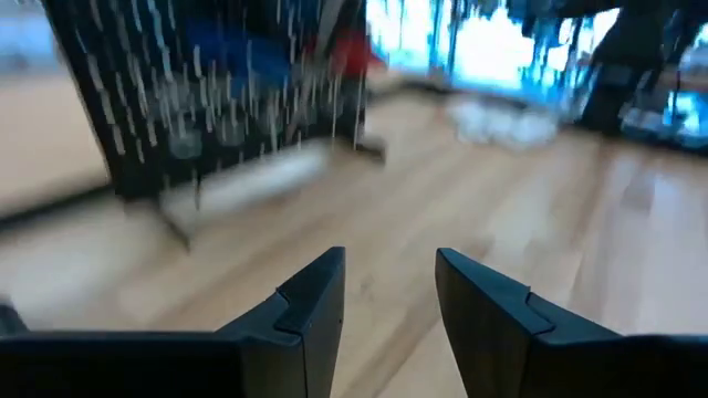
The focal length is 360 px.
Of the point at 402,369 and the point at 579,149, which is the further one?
the point at 579,149

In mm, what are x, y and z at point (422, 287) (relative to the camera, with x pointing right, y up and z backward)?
(50, -67, -280)

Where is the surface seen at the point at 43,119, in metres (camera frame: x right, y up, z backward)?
(-0.509, 0.133, -0.575)

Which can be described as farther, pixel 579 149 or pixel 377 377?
pixel 579 149

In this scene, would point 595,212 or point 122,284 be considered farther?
point 595,212

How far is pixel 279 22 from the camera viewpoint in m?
0.316

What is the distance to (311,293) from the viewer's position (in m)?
0.074

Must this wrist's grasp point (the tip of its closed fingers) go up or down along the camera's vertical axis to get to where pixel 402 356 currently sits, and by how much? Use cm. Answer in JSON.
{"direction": "down", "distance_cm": 7.9}

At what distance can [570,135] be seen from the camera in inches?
22.86

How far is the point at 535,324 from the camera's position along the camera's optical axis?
0.202 ft

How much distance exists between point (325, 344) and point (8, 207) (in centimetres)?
44.3

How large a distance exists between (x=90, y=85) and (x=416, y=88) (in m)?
0.601

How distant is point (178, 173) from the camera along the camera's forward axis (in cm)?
32.6

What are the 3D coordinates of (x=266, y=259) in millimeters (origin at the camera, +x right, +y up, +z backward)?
(-77, -48, -303)

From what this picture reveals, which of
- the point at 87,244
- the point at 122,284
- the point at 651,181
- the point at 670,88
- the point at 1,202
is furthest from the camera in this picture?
the point at 670,88

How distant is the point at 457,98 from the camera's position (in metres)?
0.692

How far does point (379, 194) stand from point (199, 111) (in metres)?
0.199

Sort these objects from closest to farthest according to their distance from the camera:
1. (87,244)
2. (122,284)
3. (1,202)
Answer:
1. (122,284)
2. (87,244)
3. (1,202)

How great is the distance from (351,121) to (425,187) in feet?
0.394

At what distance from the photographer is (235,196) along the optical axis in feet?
1.274

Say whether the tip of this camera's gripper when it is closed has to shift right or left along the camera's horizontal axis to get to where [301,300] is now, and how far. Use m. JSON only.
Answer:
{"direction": "left", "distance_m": 0.021}

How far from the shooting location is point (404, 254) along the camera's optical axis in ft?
1.030

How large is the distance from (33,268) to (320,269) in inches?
12.68

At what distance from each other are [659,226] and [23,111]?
93.5cm

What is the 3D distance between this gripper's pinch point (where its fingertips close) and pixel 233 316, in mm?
182

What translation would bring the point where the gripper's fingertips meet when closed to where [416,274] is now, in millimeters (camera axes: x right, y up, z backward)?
(38, -40, -183)

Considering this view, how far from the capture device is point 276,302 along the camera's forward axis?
71mm
